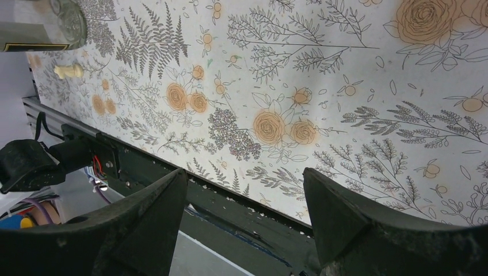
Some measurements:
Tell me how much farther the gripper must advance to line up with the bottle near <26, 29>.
27.7 centimeters
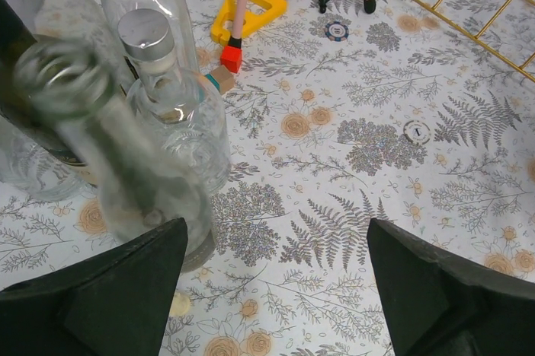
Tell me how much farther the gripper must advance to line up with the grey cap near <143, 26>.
13.5 centimeters
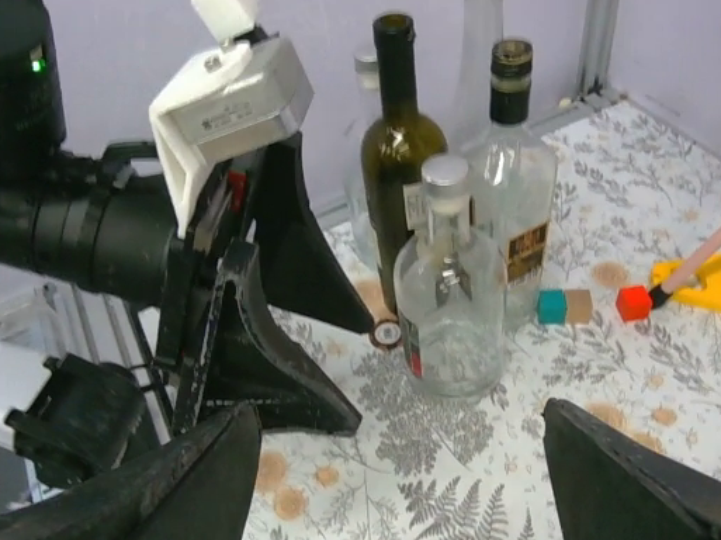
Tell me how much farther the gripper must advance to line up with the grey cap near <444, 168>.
27.1 centimeters
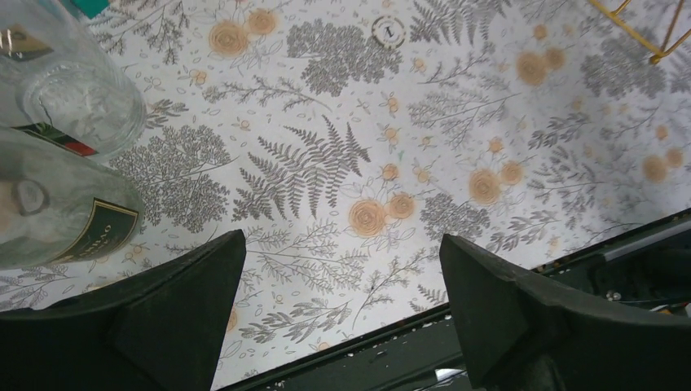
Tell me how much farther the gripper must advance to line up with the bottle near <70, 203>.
5.3 centimeters
